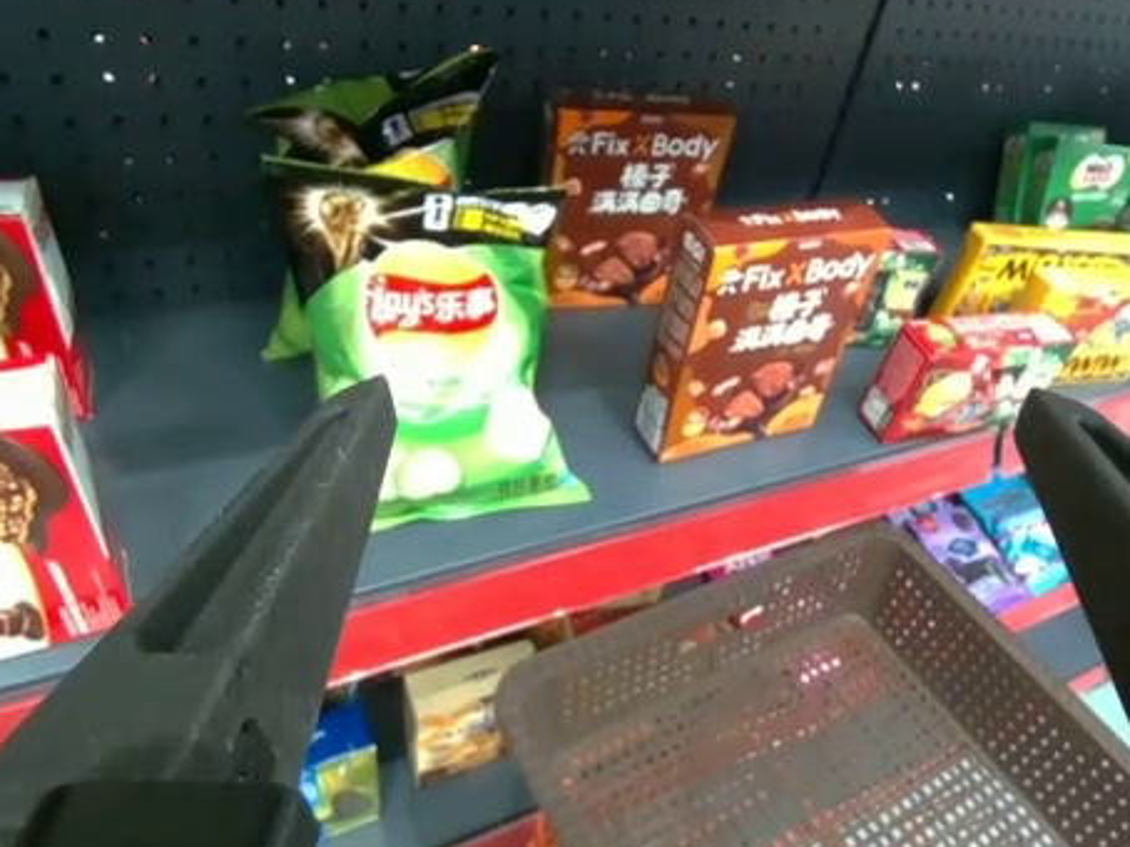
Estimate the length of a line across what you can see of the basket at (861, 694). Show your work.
True size ≈ 39.1 cm
Edges: (501, 691), (1074, 697)
Apparent size = √((1074 - 501)² + (697 - 691)²) = 573 px
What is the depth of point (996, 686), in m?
0.595
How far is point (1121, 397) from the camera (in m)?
0.752
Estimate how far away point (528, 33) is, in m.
0.587
